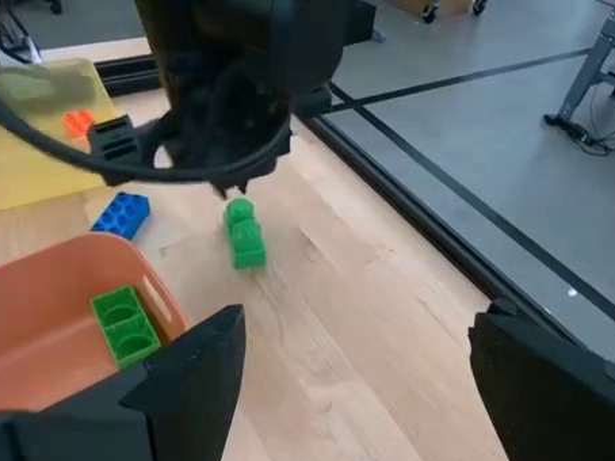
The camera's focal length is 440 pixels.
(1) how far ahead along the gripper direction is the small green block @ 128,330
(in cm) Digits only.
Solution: 17.9
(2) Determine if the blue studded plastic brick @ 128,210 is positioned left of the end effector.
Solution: yes
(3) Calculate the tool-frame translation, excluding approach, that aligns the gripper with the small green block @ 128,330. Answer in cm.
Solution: left by 14.4 and down by 11.3
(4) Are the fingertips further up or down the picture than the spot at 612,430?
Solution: up
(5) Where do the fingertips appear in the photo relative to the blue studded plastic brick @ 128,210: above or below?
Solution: below
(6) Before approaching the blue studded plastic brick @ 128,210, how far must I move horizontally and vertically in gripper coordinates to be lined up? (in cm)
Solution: left by 18.9 and down by 6.2
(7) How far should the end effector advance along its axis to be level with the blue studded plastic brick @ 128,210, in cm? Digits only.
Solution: 31.4
